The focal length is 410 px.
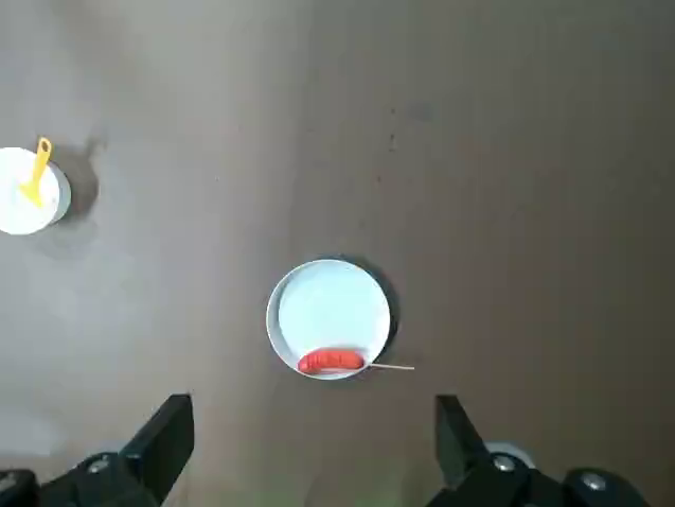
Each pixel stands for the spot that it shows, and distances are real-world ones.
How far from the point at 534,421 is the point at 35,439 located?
79.7cm

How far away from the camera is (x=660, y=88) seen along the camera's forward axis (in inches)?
23.16

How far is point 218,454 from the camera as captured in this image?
654 mm

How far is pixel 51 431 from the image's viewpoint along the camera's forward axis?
0.65 metres

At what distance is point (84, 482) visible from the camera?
0.09 meters

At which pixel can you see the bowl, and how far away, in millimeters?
(52,204), 587 millimeters

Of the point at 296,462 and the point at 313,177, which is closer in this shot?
the point at 313,177

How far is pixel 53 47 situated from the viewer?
586 mm

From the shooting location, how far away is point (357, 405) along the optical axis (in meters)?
0.65

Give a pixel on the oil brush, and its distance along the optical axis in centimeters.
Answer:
(40, 174), 56.7 centimeters

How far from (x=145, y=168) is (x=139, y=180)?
2.1 cm

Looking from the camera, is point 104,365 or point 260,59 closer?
point 260,59

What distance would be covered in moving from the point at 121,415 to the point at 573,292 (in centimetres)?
73.3

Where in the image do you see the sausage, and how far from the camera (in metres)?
[330,361], 0.608 metres

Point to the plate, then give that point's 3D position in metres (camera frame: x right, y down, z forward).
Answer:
[330, 297], at (-0.011, 0.067, 0.621)

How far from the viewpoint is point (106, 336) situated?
63.4 centimetres

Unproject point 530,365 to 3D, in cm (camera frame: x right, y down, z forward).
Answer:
(30.1, 17.5, 63.6)

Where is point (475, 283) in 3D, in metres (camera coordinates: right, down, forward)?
(0.209, 0.046, 0.622)

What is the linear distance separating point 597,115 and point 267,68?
19.04 inches

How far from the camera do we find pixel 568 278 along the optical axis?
62.0cm
